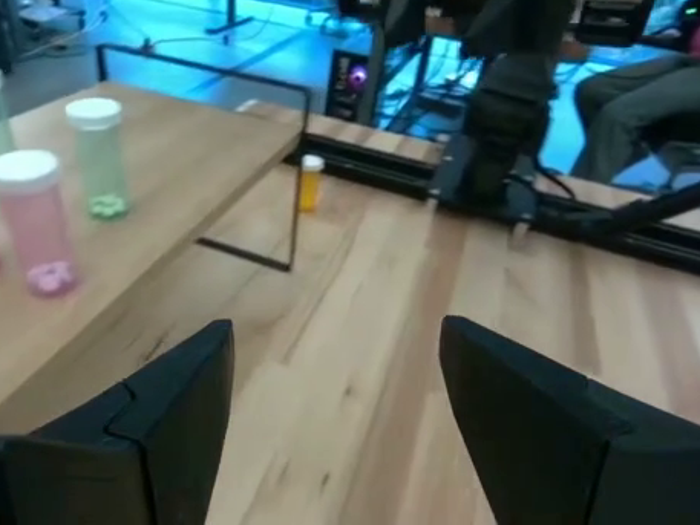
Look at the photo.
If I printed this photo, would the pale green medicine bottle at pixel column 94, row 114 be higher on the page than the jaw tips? Yep.
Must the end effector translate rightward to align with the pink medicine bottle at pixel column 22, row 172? Nope
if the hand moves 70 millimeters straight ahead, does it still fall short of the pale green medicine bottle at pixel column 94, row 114 Yep
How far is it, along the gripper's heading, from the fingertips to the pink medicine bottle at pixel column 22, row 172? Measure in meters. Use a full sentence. The axial distance from the jaws to the pink medicine bottle at pixel column 22, row 172 is 0.096 meters.
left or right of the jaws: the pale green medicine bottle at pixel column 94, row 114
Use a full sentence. The side of the gripper that the pale green medicine bottle at pixel column 94, row 114 is on is the left.
